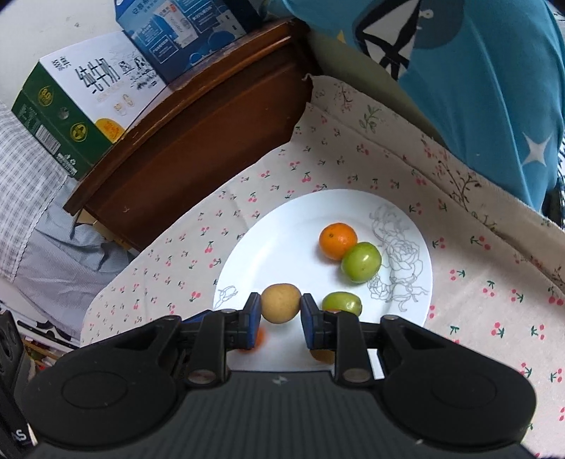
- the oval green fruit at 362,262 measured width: 3.2 cm.
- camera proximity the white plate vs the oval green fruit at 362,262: The oval green fruit.
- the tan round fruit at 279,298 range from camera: 14.7 cm.
